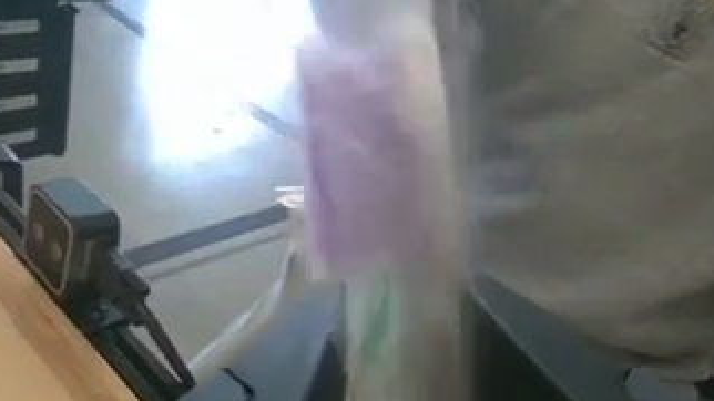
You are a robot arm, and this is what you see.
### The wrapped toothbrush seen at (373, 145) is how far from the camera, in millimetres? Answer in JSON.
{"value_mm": 96}

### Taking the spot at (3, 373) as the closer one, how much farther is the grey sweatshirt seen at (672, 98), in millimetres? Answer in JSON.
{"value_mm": 205}

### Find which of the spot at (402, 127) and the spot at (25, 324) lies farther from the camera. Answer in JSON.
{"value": "spot at (25, 324)"}

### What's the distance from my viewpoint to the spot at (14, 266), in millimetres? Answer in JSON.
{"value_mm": 380}

